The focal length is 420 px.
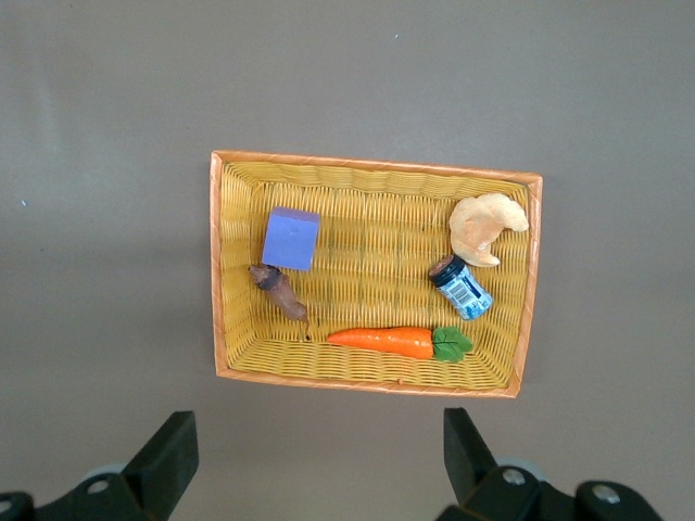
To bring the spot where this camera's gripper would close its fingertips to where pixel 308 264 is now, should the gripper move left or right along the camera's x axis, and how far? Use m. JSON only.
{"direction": "left", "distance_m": 0.039}

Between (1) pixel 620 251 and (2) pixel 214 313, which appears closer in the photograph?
(2) pixel 214 313

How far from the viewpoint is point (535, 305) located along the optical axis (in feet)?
1.903

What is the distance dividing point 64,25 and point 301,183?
366mm

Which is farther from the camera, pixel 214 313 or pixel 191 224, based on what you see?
pixel 191 224

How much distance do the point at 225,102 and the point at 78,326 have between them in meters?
0.376

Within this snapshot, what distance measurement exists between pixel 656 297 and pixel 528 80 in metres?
0.346

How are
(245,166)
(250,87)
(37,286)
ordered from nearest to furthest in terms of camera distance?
(245,166) < (250,87) < (37,286)

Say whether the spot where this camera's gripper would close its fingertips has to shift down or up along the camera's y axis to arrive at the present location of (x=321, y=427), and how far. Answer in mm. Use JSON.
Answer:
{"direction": "down", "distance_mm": 179}

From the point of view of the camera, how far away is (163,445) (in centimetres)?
12.3

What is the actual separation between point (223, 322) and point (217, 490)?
285mm

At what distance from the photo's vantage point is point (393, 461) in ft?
2.009

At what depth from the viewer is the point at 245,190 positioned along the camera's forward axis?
0.540m

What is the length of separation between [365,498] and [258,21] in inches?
26.76

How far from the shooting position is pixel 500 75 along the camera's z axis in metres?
0.537

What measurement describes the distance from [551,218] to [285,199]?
357mm

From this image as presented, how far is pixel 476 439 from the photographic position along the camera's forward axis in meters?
0.124

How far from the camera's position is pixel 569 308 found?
1.904 ft

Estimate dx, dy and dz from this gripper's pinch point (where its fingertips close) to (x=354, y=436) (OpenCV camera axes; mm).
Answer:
(18, 194, 444)

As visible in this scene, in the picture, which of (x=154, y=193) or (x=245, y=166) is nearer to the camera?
(x=245, y=166)

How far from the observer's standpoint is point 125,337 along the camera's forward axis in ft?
1.945

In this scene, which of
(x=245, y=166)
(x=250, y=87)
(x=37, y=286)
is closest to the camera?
(x=245, y=166)

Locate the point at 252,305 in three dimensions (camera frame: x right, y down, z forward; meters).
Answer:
(-0.133, 0.059, 0.575)

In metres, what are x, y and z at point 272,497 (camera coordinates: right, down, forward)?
(-0.116, 0.352, 0.623)

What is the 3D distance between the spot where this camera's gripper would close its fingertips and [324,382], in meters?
0.383

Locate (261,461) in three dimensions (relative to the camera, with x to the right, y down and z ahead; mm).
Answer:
(-131, 294, 615)

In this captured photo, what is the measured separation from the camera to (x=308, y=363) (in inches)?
22.00
